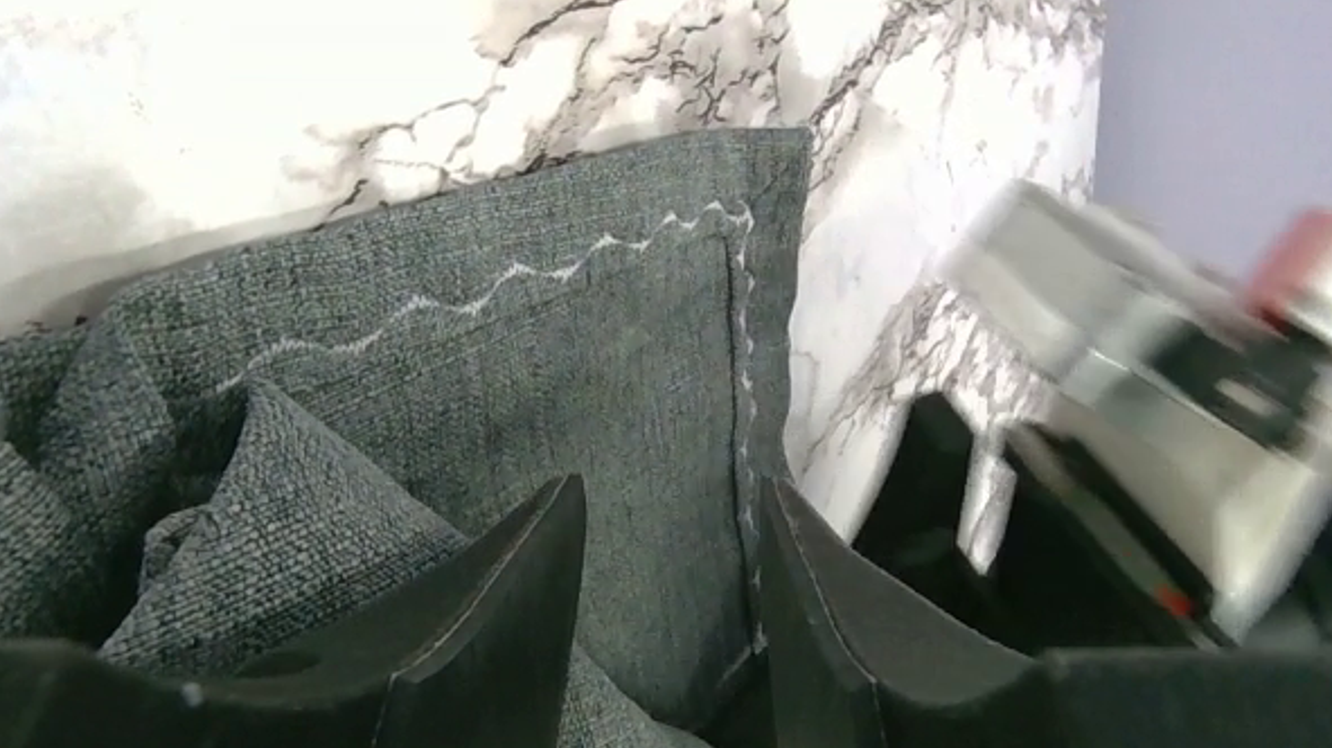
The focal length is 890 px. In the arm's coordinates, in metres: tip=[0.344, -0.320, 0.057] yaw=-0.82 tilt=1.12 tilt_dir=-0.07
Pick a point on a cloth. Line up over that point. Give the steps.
Cloth: pixel (289, 420)
Where the gripper would land: (514, 463)
Error right in the picture ≈ -0.051 m
Error up in the picture ≈ 0.022 m
Picture right, in the arm's axes = (cos(yaw), sin(yaw)) = (cos(-0.82), sin(-0.82)) = (0.682, -0.731)
Picture up, in the arm's axes = (-sin(yaw), cos(yaw)) = (0.731, 0.682)
Move = error right × picture right + error up × picture up = -0.051 × (0.682, -0.731) + 0.022 × (0.731, 0.682) = (-0.019, 0.052) m
Goal = tip + move = (0.344, -0.320) + (-0.019, 0.052) = (0.325, -0.268) m
Distance to move = √((-0.019)² + 0.052²) = 0.055 m
Lined up already (within 0.02 m)? 0.055 ≥ 0.02, so no
